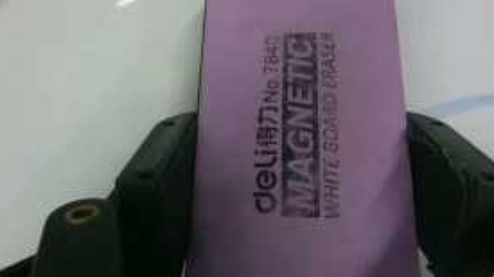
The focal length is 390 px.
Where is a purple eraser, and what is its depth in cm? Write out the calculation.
Pixel: (304, 270)
Opposite edges: (198, 140), (405, 140)
Size in the image = 405 - 198 = 207 px
True size ~ 4.4 cm
Depth = focal length * true size / size in the image = 390 * 4.4 / 207 = 8.3 cm
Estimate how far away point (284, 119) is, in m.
0.085
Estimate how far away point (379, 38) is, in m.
0.089
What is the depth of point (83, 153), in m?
0.130
